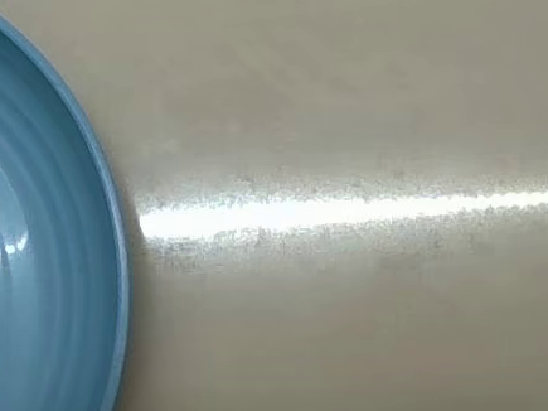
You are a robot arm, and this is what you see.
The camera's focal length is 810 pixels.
how far away is the spot at x=98, y=241 from the camera in this shot
In centimetres, please. Answer in JSON.
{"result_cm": 22.1}
Give the depth of the spot at x=515, y=266 relative to the camera. In centimetres, please. Answer in JSON.
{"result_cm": 24.2}
Where along the depth axis is the spot at x=48, y=117, counting from the camera in centimetres? Answer in JSON.
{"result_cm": 23.0}
Distance of the spot at x=107, y=288 from the lens in centimetres? Answer in JSON.
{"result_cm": 21.7}
The spot at x=48, y=117 to the spot at x=274, y=359, how far in centimetres? Answer in JSON.
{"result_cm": 9.4}
Estimate, in the real 3D scene, the distance from the spot at x=4, y=305 to the spot at x=107, y=288. In centimetres, please. Answer in JSON.
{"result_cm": 3.6}
Does the spot at x=15, y=354 sit beyond the 40 cm mark from the camera? Answer in JSON.
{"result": false}
